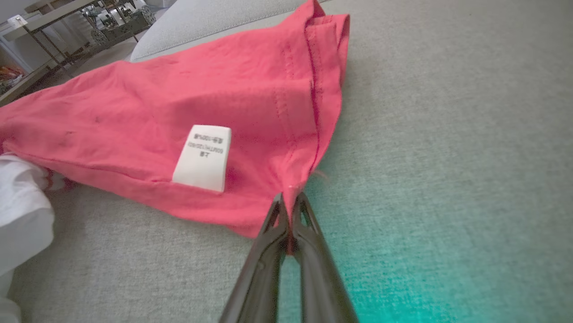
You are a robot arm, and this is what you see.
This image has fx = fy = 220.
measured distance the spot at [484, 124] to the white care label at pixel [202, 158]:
14.7 cm.
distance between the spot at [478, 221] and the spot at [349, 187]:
5.5 cm.
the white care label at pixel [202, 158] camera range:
11.0 cm.
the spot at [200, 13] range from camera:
52.0 cm.
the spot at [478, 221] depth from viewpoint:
9.0 cm.
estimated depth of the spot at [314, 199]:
11.0 cm.
